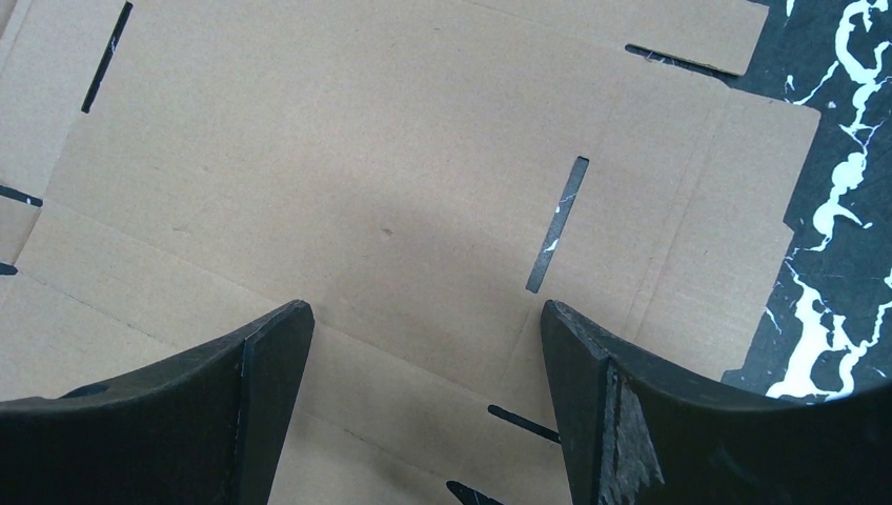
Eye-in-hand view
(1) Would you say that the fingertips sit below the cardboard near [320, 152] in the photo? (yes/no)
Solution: Yes.
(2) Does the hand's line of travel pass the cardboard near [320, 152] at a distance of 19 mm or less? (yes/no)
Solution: No.
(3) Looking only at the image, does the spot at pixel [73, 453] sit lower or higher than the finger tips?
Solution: Lower.
